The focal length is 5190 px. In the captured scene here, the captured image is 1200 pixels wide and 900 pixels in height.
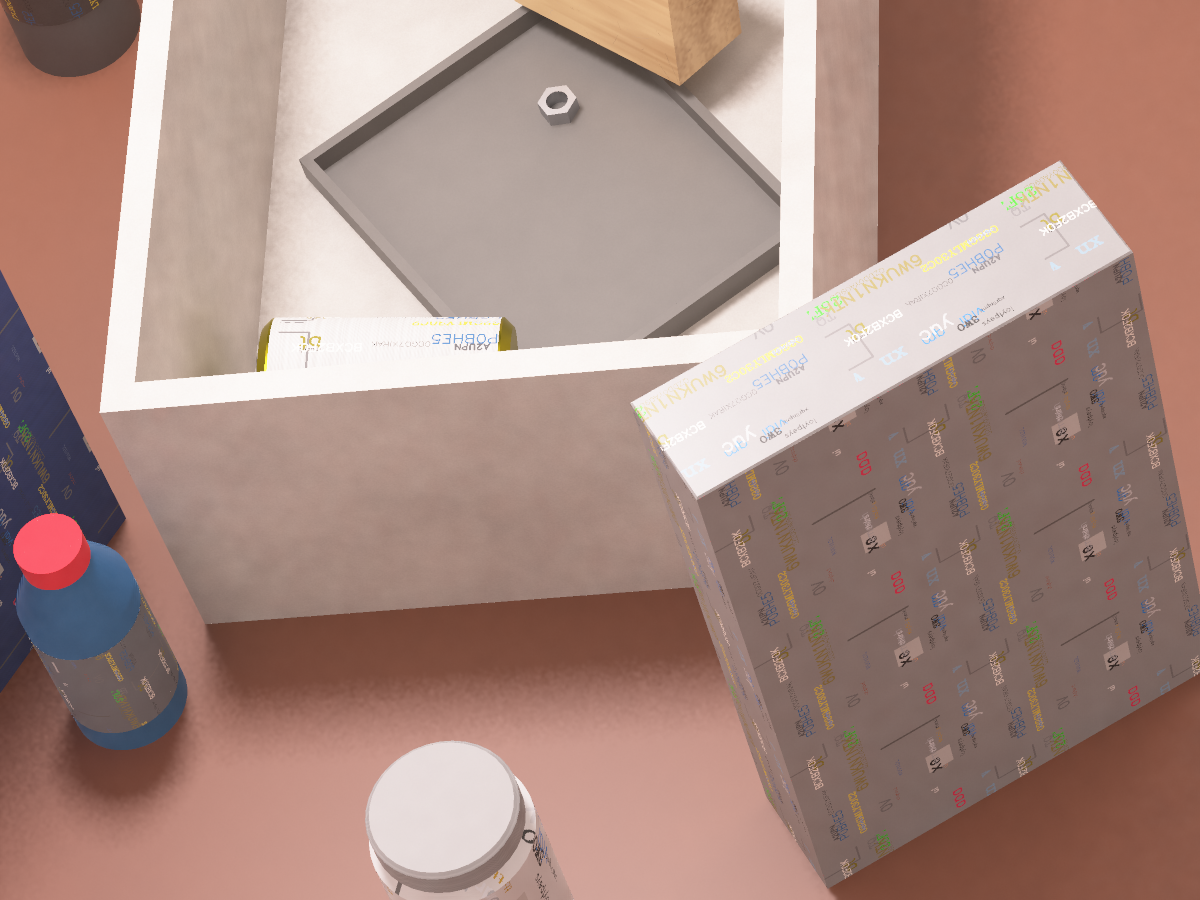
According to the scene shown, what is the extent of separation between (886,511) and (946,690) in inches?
5.46

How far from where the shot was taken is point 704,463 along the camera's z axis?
6.307 feet

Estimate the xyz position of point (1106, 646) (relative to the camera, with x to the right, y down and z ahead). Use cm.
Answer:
(20.8, 8.1, 213.0)

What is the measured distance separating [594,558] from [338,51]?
34.4 cm

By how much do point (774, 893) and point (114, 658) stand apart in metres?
0.300

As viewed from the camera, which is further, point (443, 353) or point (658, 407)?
point (443, 353)

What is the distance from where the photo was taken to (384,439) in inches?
85.36

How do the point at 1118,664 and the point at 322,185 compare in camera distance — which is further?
the point at 322,185

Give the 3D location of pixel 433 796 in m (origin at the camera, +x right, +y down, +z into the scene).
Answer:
(-0.066, 0.137, 2.046)

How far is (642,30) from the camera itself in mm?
2369

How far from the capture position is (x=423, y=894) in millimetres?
2042

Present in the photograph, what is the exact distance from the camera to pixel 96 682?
2.221 m

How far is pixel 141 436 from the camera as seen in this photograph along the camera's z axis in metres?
2.173

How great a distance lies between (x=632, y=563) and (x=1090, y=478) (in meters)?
0.277

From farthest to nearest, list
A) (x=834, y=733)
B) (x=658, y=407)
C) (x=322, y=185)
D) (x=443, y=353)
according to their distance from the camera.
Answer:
(x=322, y=185)
(x=443, y=353)
(x=834, y=733)
(x=658, y=407)

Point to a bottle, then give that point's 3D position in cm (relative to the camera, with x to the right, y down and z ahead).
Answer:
(96, 635), at (-21.3, 7.8, 219.5)

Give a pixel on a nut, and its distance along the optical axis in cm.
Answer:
(558, 97), 240.9 cm

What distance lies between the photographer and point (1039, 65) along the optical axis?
2.376 metres

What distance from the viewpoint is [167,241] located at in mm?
2233
